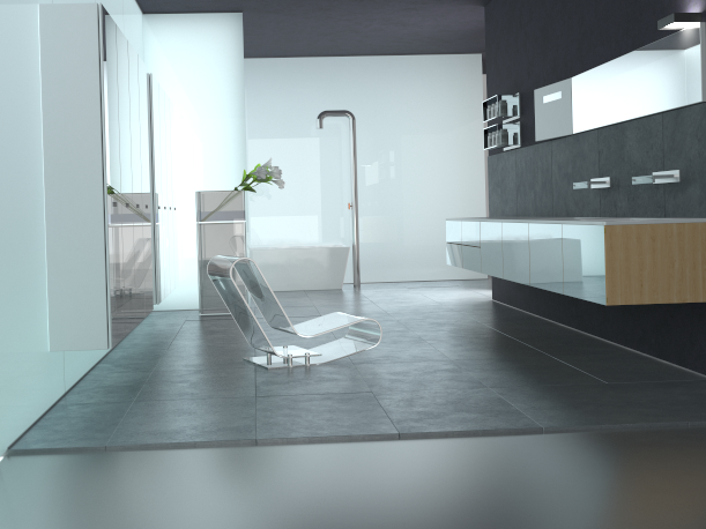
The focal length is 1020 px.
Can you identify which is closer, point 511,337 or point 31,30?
point 31,30

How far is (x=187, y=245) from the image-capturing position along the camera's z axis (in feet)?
42.5

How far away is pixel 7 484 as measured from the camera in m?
4.72

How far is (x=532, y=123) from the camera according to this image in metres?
11.2

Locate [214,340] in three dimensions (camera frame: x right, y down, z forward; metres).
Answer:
(-1.34, 0.73, 9.85)

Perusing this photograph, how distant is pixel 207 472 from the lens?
4.86 m

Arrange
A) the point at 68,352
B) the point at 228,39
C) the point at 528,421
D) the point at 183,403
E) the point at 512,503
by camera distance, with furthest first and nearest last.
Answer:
the point at 228,39, the point at 68,352, the point at 183,403, the point at 528,421, the point at 512,503

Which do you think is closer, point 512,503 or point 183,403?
point 512,503

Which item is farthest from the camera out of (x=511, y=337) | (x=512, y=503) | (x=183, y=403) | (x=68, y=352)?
(x=511, y=337)

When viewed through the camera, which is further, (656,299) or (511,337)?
(511,337)

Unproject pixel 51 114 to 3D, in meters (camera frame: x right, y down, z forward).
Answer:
(-1.92, -0.95, 6.41)

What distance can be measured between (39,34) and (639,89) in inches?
177

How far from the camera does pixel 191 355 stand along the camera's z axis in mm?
8809

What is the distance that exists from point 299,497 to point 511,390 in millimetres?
2652

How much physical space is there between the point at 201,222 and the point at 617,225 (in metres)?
6.41

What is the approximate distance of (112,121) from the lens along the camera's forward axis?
6.80 m

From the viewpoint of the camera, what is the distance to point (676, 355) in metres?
7.62

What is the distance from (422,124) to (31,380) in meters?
11.8

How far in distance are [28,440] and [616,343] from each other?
17.1 feet

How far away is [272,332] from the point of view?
10398 millimetres

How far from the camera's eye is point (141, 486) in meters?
4.64

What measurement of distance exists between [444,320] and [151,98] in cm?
389

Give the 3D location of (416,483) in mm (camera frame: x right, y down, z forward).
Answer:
(280, 971, 4610)
